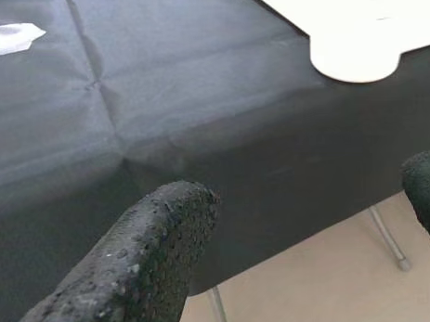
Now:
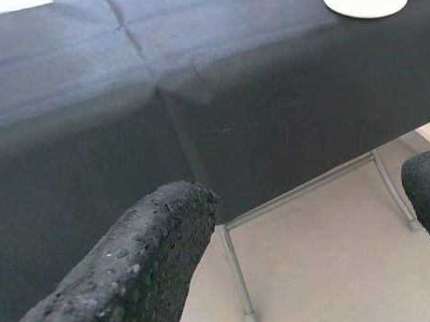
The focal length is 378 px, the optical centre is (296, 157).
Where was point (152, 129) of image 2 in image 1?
[119, 201]
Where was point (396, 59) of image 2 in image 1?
[385, 123]
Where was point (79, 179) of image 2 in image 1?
[33, 258]
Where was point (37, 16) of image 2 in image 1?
[9, 66]
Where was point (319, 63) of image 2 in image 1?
[303, 129]
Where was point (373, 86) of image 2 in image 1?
[361, 150]
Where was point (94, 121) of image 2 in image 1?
[53, 195]
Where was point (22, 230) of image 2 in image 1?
out of view
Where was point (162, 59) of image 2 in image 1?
[135, 123]
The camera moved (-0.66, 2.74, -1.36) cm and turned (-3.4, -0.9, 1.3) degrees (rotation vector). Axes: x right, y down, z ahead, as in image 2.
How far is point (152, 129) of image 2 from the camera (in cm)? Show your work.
Same point in image 1: (119, 201)
Lens distortion: small
Corrected for the turn = (119, 201) rotated by (3.4, 0.9, -1.3) degrees = (128, 182)
Parallax in y = 182 - 129 = 53 px
Pixels from centre = 182 - 157 = 25 px
Depth = (focal length * move down - pixels from centre * move ahead) / parallax = (378 * 2.74 - 25 * (-1.36)) / 53 = (1035.72 - (-34)) / 53 = 1069.72 / 53 = 20.2 cm
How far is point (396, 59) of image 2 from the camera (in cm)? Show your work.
Same point in image 1: (385, 123)
Lens distortion: small
Corrected for the turn = (385, 123) rotated by (3.4, 0.9, -1.3) degrees = (391, 98)
Parallax in y = 98 - 59 = 39 px
Pixels from centre = 98 - 157 = -59 px
Depth = (focal length * move down - pixels from centre * move ahead) / parallax = (378 * 2.74 - (-59) * (-1.36)) / 39 = (1035.72 - 80.24) / 39 = 955.48 / 39 = 24.5 cm
